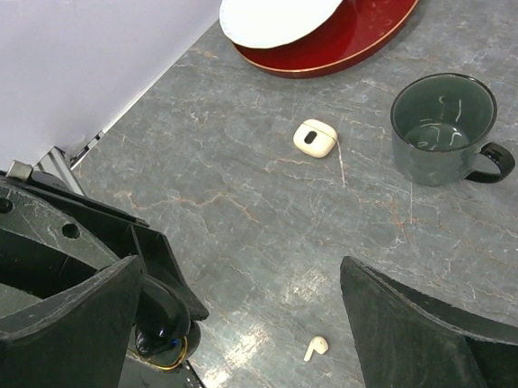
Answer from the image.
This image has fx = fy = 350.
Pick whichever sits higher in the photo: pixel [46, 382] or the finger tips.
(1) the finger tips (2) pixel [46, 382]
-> (1) the finger tips
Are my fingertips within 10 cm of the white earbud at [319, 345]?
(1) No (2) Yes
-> (1) No
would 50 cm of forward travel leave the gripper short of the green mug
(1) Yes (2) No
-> (2) No
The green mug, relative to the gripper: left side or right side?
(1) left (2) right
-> (2) right
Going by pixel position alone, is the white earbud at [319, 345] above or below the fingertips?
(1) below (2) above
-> (1) below
